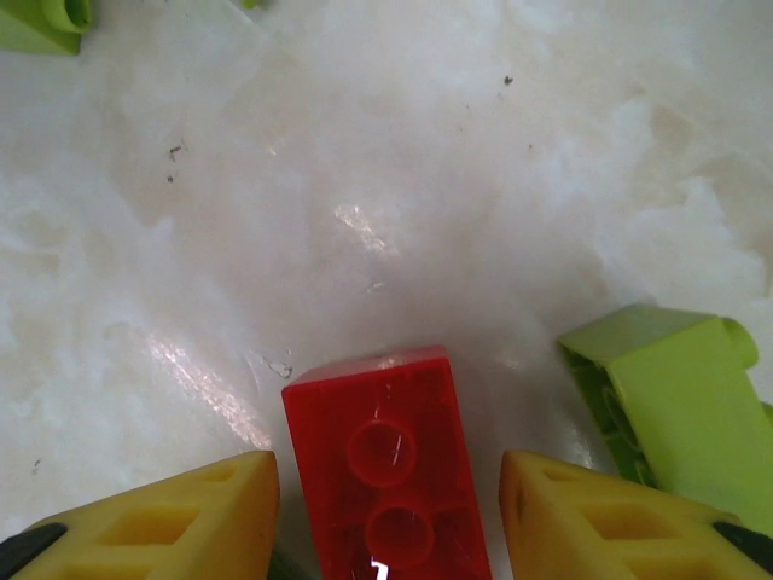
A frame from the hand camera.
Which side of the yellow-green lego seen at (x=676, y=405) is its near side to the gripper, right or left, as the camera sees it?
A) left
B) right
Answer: A
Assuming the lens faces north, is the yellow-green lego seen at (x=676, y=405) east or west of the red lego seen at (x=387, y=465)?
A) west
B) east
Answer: B
